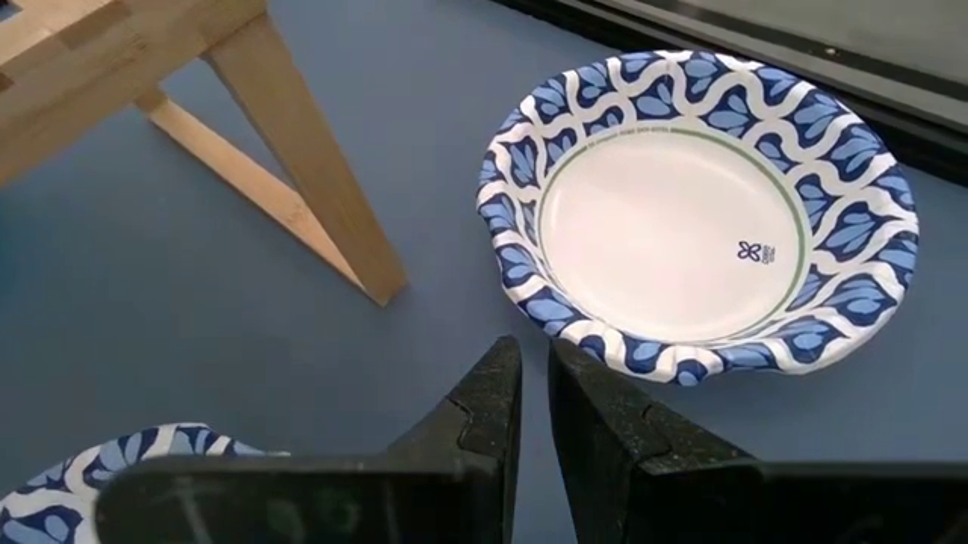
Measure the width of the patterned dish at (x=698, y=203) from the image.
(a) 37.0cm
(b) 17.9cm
b
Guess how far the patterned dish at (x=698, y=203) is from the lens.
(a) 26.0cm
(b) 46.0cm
a
